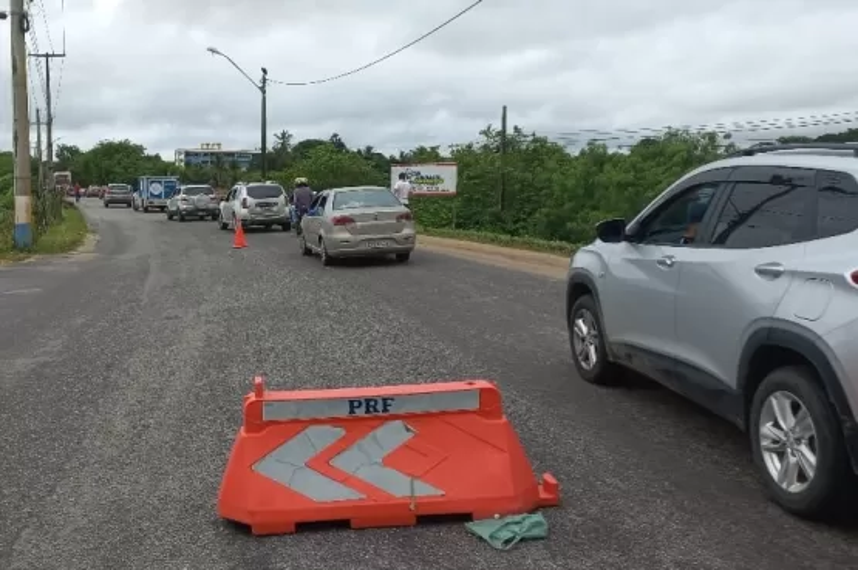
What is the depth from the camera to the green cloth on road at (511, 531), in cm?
448.0
